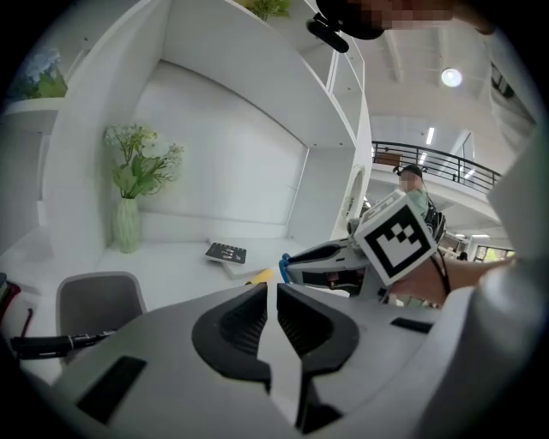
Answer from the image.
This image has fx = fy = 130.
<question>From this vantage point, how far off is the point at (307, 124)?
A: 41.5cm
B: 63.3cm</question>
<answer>A</answer>
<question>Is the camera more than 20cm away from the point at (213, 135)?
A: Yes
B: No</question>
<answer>A</answer>
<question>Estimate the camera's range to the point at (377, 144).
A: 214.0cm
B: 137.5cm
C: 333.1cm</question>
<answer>C</answer>
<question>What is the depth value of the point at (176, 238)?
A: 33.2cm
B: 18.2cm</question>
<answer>A</answer>
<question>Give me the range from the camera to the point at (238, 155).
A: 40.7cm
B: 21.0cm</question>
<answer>A</answer>
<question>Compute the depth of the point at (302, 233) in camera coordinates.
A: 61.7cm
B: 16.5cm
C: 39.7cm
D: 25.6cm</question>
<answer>A</answer>
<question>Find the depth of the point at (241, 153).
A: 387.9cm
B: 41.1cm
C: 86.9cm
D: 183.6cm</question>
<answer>B</answer>
